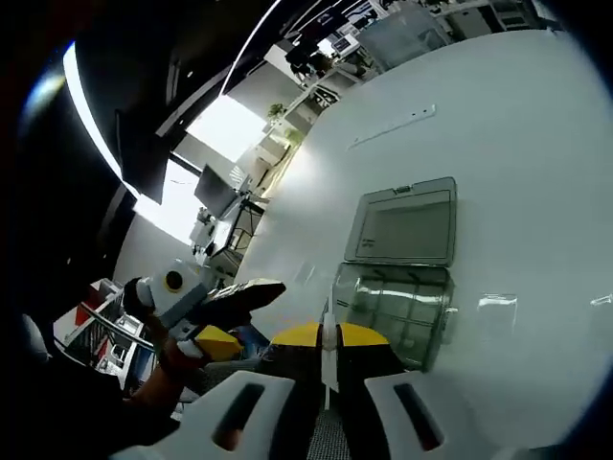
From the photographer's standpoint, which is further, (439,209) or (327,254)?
(327,254)

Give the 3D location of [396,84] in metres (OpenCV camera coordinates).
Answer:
(0.282, -0.567, 0.580)

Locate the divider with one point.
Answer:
[328, 357]

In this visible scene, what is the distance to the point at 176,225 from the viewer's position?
3.30m

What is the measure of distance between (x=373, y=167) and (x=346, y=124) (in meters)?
0.39

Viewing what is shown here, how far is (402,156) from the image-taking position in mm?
378

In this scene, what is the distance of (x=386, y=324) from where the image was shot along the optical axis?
24.0 centimetres

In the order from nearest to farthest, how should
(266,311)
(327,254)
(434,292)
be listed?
(434,292)
(327,254)
(266,311)

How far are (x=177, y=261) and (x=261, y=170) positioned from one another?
4.86 m

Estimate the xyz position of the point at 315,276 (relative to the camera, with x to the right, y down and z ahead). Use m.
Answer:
(-0.014, 0.088, 0.401)

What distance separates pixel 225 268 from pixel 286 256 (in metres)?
2.19

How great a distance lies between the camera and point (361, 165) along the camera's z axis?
0.48m

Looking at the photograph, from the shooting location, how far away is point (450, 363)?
5.97 inches

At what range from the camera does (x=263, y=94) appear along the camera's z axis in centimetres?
449.0

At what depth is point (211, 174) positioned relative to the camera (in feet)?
2.66

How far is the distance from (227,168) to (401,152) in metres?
4.72

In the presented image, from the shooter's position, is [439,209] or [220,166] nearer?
[439,209]

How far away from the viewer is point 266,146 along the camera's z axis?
419.9cm
